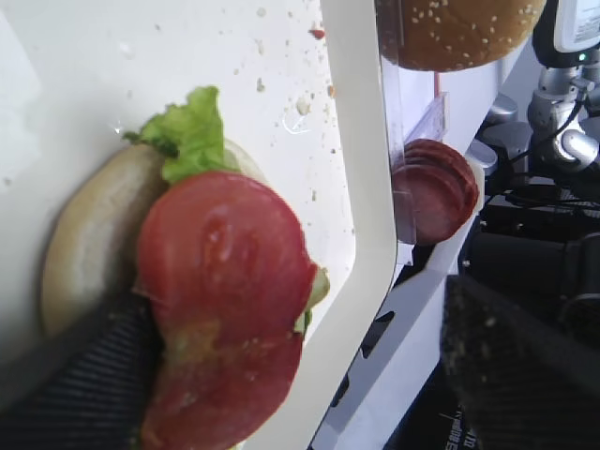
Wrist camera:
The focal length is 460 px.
is the point at x=290, y=118 more distant from the lens than the point at x=174, y=62
Yes.
camera to the point at x=222, y=362 distance pls
[mm] Tell me briefly.
119 mm from the camera.
From where this photo was taken, how far away is the point at x=251, y=183? [mm] Tell me briefly.
The point at x=251, y=183 sits about 129 mm away.
For this image, is the point at x=67, y=164 less than 300 mm away from the camera?
Yes.
Give me the direct distance from the point at x=222, y=362 to the point at x=251, y=183. [mm] Tell me briefly.
~48 mm
What's the range from the camera to the point at x=355, y=75? [mm] Tell me briefly.
Approximately 233 mm.
How far does the point at x=202, y=238 lie from the point of view of this shot? [mm] Tell me briefly.
The depth is 114 mm.
